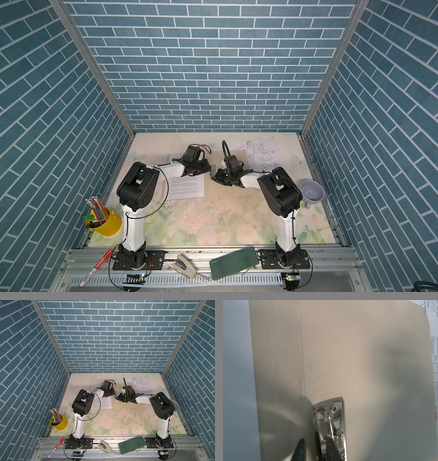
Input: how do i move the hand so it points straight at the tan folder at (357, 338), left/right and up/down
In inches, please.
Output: 1.7 to the right, 1.9 up
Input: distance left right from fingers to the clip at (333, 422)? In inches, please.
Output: 0.6 to the right
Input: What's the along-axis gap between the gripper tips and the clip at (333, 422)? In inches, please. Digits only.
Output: 0.7
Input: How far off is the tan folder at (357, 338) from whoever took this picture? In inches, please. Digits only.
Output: 5.2
